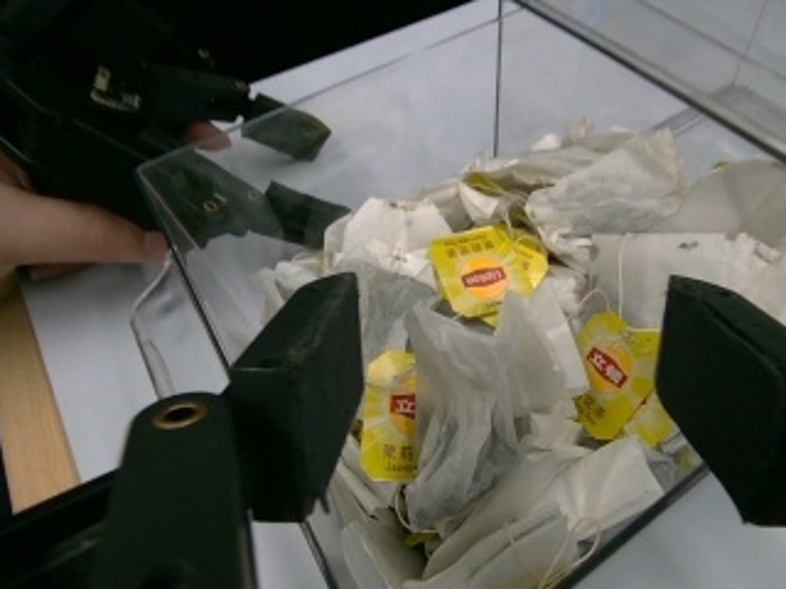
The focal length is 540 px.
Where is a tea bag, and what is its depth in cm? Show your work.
Location: (465, 411)
Opposite edges: (461, 327), (461, 509)
Apparent span = 509 - 327 = 182 px
Real span ≈ 4.0 cm
Depth = focal length × real span / apparent span = 540 × 4.0 / 182 = 11.9 cm
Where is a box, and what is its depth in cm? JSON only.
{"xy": [767, 82], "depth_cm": 30.7}
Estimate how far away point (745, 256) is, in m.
0.15
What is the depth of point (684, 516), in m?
0.18
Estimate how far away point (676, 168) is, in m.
0.18
